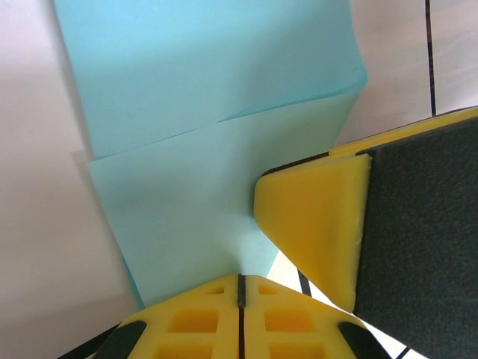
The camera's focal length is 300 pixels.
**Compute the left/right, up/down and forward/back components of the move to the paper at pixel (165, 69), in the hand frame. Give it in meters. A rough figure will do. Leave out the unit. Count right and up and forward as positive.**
[-0.02, 0.06, 0.01]

